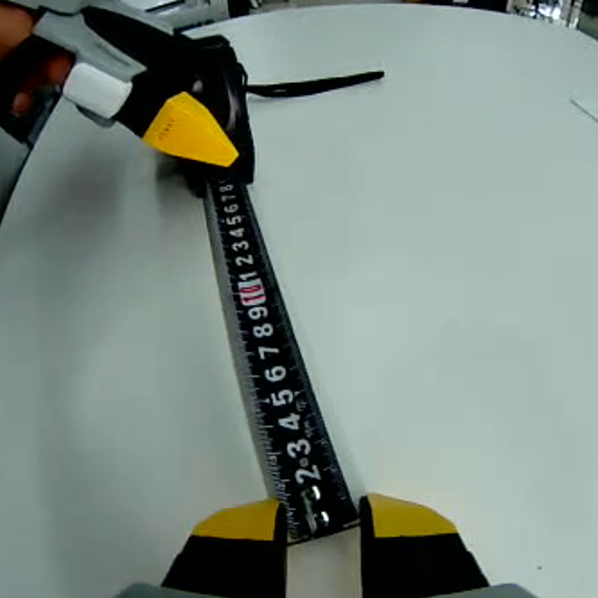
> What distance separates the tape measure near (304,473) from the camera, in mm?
115 mm
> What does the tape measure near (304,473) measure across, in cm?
2.4 cm
